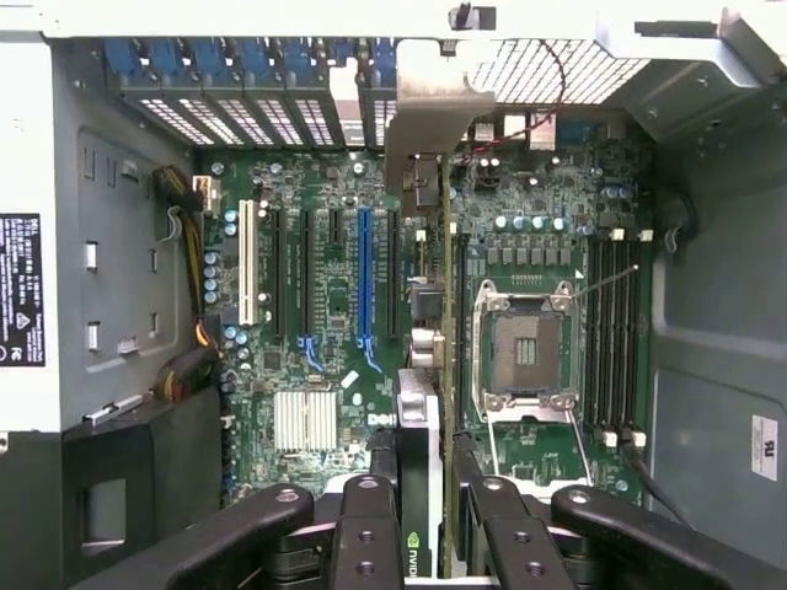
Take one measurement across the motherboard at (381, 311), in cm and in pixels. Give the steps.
True span ≈ 31.6 cm
Endpoints: (207, 312), (646, 310)
Span in pixels = √((646 - 207)² + (312 - 310)²) = 439 px
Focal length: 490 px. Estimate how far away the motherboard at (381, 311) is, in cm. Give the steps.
Depth = focal length × true span / span in pixels = 490 × 31.6 / 439 = 35.3 cm
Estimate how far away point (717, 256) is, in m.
0.284
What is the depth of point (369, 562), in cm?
7.6
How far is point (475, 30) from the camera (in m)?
0.195
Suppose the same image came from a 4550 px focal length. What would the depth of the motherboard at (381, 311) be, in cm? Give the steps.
Depth = focal length × true span / span in pixels = 4550 × 31.6 / 439 = 327.5 cm
